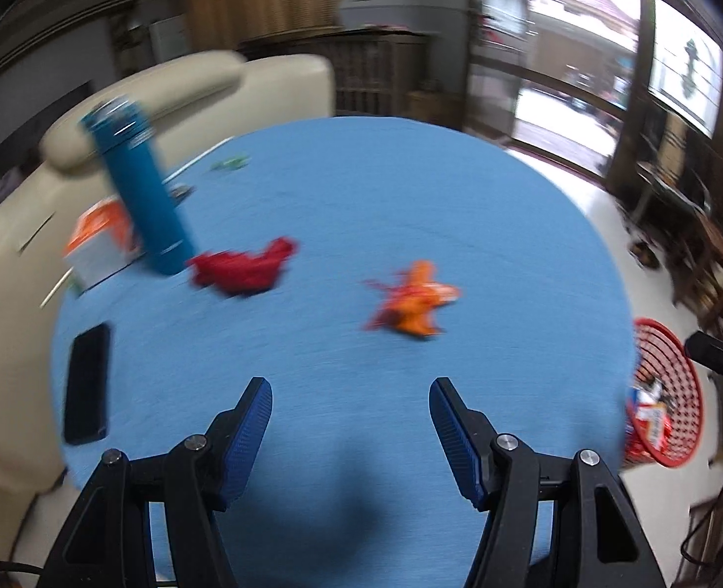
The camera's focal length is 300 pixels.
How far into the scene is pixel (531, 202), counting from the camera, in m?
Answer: 0.404 meters
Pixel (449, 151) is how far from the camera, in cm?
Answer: 51.8 centimeters
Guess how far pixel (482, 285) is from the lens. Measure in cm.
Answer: 29.0 centimeters
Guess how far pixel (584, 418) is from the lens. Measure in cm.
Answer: 19.1 centimeters
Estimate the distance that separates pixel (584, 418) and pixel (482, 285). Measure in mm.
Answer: 165 millimeters
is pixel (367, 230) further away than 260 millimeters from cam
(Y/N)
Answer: Y
